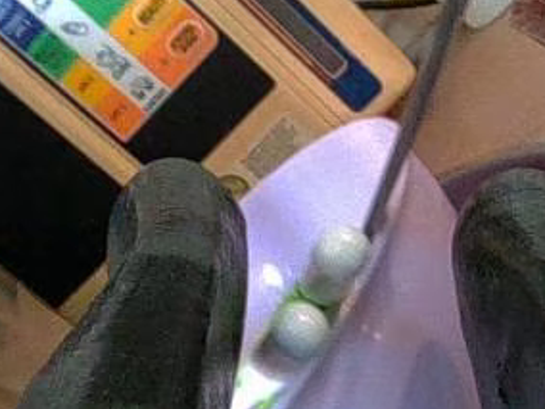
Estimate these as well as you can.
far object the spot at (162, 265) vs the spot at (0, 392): The spot at (0, 392)
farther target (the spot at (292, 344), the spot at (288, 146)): The spot at (288, 146)
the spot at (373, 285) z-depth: 13 centimeters
